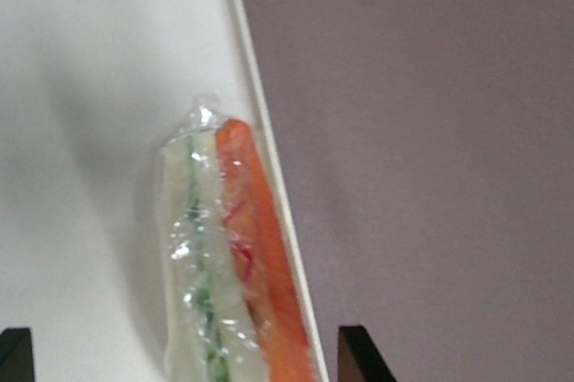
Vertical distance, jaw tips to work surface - 10.6 centimeters.
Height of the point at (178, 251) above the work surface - 2.8 centimeters.
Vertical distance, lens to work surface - 26.0 centimeters.
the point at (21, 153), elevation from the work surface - 0.0 centimeters.
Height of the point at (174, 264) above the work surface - 3.0 centimeters.
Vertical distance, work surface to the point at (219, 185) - 1.8 centimeters.
